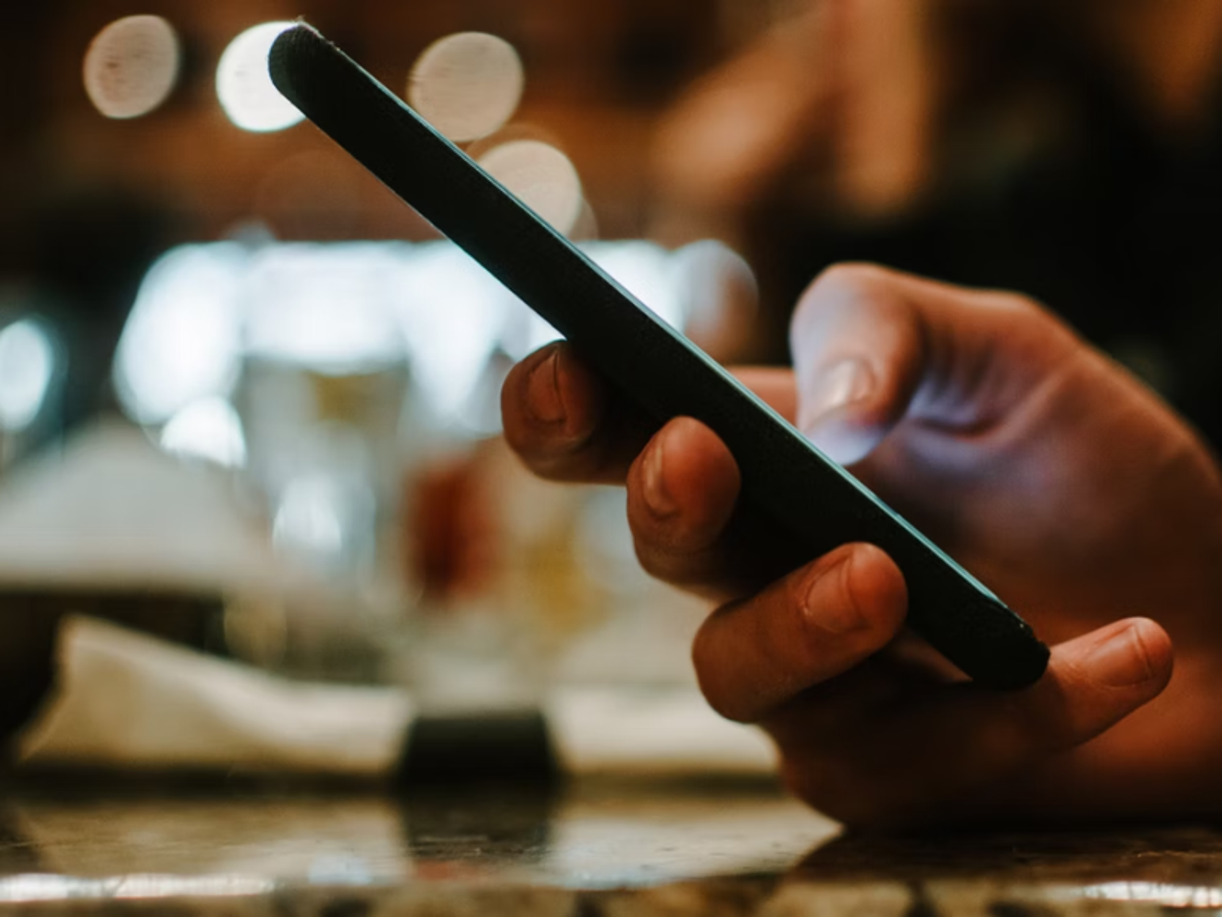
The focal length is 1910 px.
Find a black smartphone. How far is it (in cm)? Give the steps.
Location: (652, 358)
Endpoints: (274, 43), (1036, 679)
Size in pixels = sqrt((1036 - 274)^2 + (679 - 43)^2) = 993 px
Physical size: about 15.3 cm
Depth = focal length * physical size / size in pixels = 1910 * 15.3 / 993 = 29.4 cm
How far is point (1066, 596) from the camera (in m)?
0.41
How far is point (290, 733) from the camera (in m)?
0.42
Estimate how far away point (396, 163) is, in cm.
29.0
